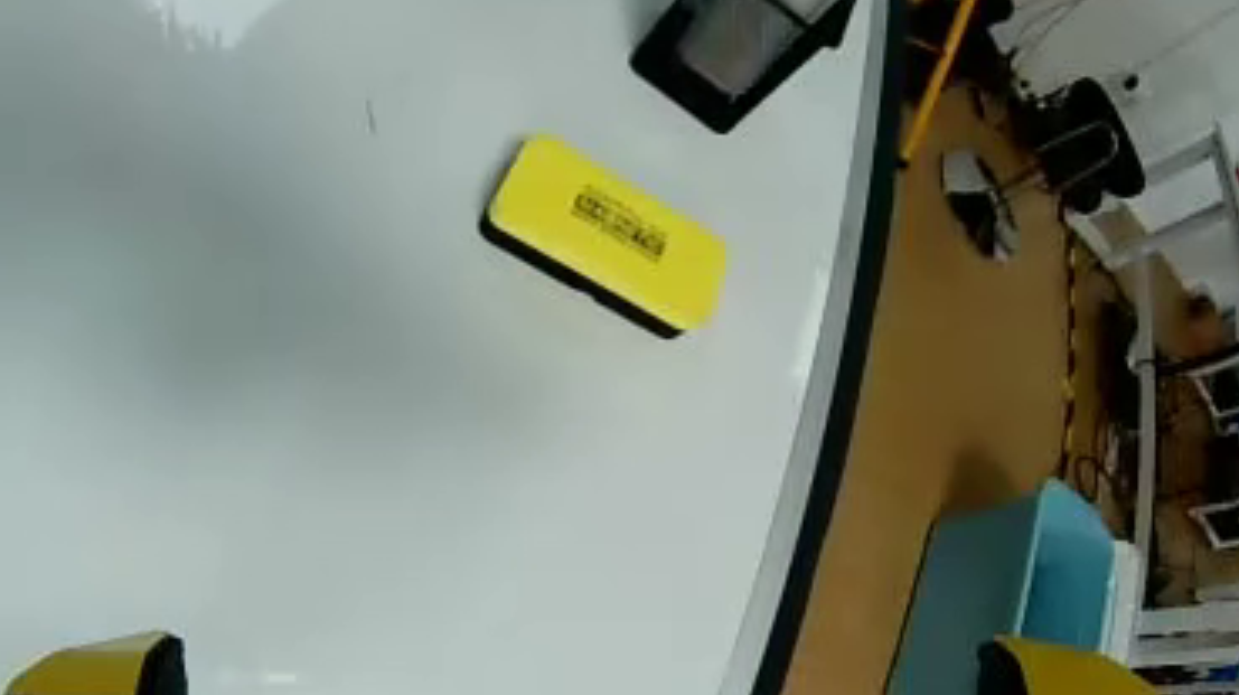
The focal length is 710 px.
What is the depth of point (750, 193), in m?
0.386
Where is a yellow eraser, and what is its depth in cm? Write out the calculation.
Position in the image: (559, 213)
Edges: (506, 179), (713, 303)
Apparent span = sqrt((713 - 506)^2 + (303 - 179)^2) = 241 px
Real span ≈ 10.8 cm
Distance from the camera = focal length * real span / apparent span = 710 * 10.8 / 241 = 31.8 cm
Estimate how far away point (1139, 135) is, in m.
2.197
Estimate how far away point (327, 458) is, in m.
0.258
